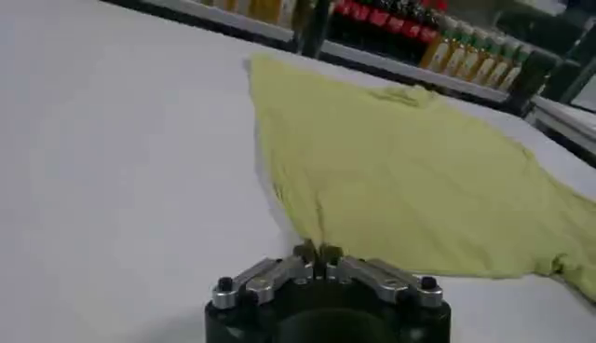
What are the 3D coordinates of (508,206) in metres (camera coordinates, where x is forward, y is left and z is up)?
(0.384, -0.264, -0.039)

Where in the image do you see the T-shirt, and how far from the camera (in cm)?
(410, 167), 38.6 cm

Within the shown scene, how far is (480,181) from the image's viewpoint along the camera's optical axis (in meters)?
0.418

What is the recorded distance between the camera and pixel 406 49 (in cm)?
117.9

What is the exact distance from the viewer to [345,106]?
1.552 feet

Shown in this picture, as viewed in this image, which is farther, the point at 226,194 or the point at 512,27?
the point at 512,27

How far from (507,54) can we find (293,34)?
2.905ft

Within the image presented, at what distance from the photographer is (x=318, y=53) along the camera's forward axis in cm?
103.2

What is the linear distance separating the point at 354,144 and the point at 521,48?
1280 millimetres

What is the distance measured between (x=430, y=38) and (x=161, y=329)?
4.229 feet

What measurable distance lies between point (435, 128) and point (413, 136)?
0.085m

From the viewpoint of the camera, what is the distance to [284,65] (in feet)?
1.725

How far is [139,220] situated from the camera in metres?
0.206

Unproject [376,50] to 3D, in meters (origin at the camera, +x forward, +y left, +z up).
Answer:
(1.161, -0.295, 0.472)

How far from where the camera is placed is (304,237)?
9.42 inches

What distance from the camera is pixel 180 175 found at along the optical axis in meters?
0.252

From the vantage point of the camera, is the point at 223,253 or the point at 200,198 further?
the point at 200,198

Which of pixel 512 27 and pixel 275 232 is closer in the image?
pixel 275 232
